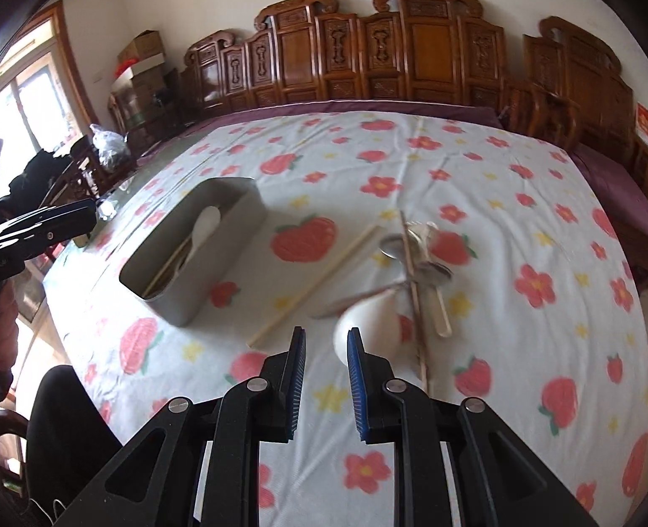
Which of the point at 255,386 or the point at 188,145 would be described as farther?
the point at 188,145

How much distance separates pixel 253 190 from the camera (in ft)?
1.010

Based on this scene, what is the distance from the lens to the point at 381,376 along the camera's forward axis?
0.089 metres

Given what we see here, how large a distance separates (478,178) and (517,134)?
31.5 centimetres

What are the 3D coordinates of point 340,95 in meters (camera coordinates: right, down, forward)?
(0.082, -0.868, 1.135)

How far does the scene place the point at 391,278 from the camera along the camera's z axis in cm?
24.8

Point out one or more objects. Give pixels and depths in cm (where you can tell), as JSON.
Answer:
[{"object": "white spoon", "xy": [208, 224]}, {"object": "white ladle", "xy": [370, 325], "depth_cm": 19.6}, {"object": "dark chopstick", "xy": [416, 300], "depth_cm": 22.2}, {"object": "strawberry cloth", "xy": [517, 224], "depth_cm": 26.3}, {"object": "grey bin", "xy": [193, 258], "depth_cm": 24.3}]

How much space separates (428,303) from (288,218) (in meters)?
0.207

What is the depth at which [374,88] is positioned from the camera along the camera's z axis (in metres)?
1.042

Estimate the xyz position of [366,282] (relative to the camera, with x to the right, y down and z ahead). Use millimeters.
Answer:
(42, 18, 250)

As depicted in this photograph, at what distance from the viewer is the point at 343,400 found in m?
0.180

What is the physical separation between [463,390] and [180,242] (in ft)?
1.294

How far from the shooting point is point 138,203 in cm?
52.1

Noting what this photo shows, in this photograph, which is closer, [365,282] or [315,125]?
[365,282]

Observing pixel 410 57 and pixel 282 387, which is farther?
pixel 410 57

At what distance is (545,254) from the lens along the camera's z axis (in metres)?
0.226

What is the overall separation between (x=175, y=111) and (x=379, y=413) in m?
2.180

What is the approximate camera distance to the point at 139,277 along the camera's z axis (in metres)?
0.286
